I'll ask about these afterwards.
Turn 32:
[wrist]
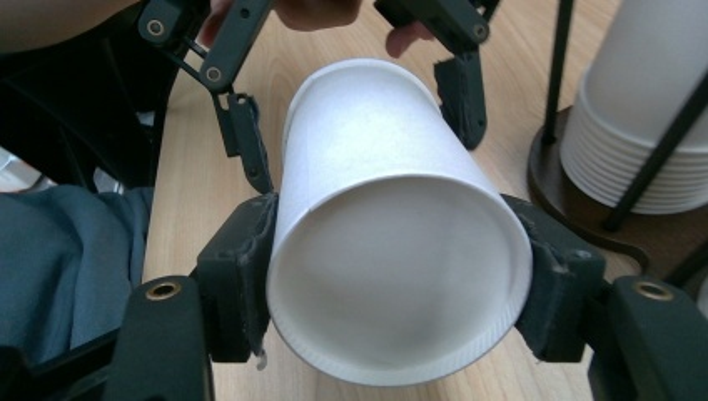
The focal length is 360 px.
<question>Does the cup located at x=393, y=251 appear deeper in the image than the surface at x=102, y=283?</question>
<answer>No</answer>
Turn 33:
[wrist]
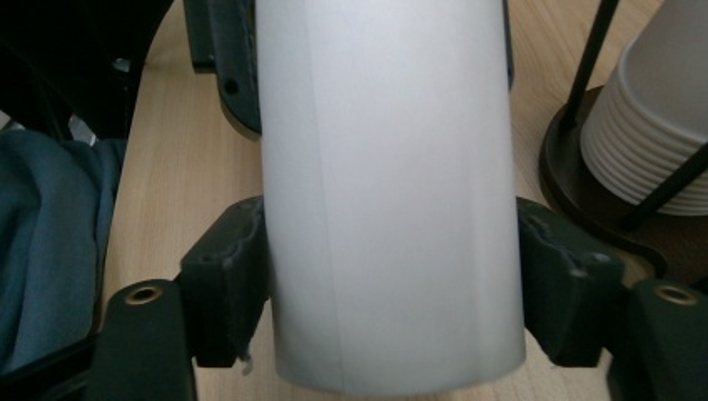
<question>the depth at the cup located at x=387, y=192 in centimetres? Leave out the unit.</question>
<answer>6.8</answer>
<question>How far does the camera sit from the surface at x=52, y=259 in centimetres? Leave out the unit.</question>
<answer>20.0</answer>
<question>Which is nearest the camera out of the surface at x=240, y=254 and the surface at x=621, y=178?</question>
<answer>surface at x=240, y=254</answer>
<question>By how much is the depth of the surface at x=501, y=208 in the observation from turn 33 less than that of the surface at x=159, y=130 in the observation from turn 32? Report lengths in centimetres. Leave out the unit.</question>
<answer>29.7</answer>
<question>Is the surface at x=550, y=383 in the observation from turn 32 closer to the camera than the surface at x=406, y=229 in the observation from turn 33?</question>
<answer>No</answer>
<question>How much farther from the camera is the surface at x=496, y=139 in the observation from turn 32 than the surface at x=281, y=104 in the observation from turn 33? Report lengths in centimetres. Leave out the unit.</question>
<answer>17.3</answer>
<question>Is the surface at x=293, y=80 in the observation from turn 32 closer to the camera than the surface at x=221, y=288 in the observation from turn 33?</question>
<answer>No</answer>
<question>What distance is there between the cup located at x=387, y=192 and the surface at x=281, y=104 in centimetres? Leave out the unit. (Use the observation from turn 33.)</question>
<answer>2.9</answer>
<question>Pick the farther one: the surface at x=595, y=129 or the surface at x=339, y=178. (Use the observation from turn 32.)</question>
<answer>surface at x=595, y=129</answer>
